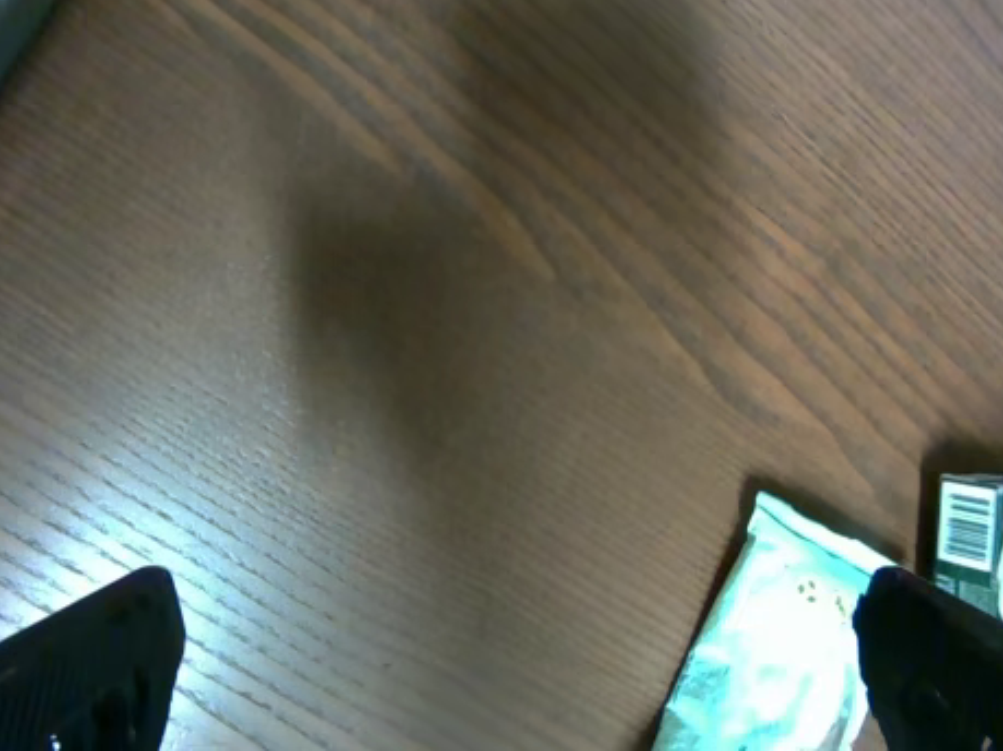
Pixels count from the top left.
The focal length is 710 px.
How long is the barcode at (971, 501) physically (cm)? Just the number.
3.0

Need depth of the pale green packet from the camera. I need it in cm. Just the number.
24.0

